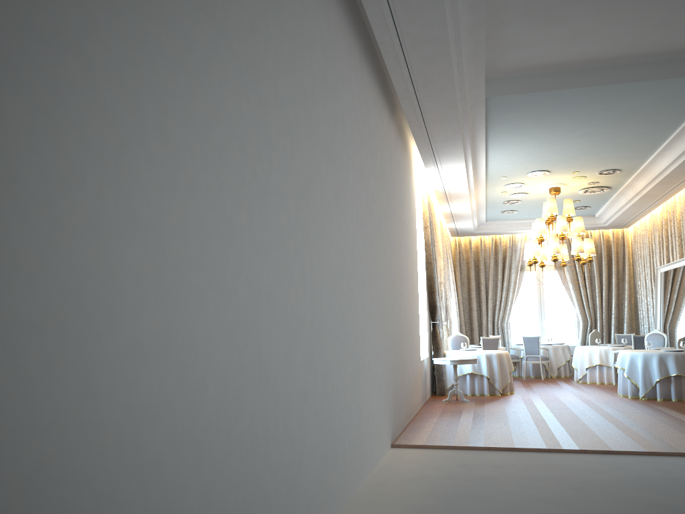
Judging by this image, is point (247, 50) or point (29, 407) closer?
point (29, 407)

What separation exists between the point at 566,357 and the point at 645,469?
34.5 feet

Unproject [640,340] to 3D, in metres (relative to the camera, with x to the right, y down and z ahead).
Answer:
(6.48, 1.83, 12.90)

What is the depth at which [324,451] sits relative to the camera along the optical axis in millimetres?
4067

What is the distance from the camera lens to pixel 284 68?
11.8 feet

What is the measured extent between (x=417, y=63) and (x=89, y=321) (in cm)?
522

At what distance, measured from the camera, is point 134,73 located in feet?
6.56

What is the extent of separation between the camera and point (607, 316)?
16.7 metres

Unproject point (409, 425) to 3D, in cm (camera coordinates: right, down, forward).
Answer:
(92, 230, 811)

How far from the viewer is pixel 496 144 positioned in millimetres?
9809

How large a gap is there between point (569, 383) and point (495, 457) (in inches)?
330

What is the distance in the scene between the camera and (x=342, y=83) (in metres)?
5.13

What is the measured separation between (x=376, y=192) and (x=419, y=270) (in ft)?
17.8

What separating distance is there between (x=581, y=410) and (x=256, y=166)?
8.03 metres

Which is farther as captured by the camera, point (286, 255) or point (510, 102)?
point (510, 102)

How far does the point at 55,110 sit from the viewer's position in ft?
5.31

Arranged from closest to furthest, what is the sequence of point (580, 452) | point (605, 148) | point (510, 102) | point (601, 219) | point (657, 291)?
point (580, 452) → point (510, 102) → point (605, 148) → point (657, 291) → point (601, 219)

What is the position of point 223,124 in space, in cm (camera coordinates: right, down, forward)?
(-54, -60, 269)

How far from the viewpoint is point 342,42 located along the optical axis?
5.20m

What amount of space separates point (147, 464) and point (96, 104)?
117 cm

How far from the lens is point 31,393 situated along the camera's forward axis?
1488 mm

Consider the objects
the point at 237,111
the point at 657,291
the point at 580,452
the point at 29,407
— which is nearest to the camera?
the point at 29,407

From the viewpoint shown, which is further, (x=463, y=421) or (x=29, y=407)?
(x=463, y=421)
